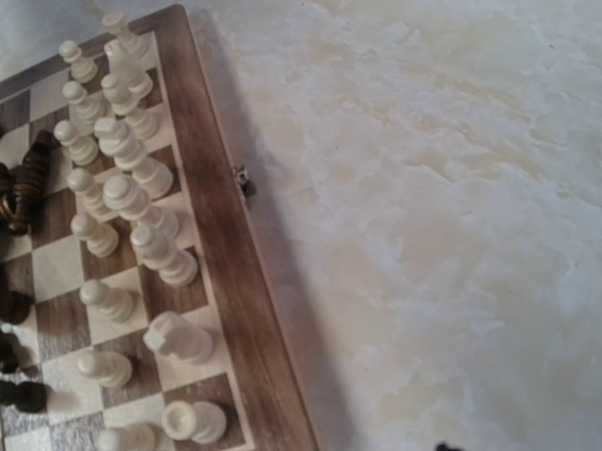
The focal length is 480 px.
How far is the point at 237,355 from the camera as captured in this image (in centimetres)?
19.6

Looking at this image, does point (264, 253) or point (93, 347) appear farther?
point (264, 253)

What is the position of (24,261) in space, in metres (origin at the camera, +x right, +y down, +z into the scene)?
(-0.144, 0.019, 0.234)

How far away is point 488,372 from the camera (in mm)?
199

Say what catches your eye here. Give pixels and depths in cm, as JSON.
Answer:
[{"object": "small metal latch", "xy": [245, 180], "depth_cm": 24.8}]

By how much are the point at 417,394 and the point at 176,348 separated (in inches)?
4.15

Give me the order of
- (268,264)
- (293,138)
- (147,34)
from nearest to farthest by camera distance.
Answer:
(268,264), (293,138), (147,34)

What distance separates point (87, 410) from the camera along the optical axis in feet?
0.644

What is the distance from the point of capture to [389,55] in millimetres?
278

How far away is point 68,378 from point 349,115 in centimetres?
19.9

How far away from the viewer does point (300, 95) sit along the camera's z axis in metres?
0.277

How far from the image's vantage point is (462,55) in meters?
0.269

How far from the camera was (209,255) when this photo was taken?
218mm

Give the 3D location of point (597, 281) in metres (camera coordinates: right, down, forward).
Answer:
(0.143, 0.027, 0.205)

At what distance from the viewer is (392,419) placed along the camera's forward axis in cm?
19.8

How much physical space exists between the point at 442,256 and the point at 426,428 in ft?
0.263

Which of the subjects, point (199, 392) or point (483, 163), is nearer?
point (199, 392)

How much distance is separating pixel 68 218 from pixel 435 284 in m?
0.190
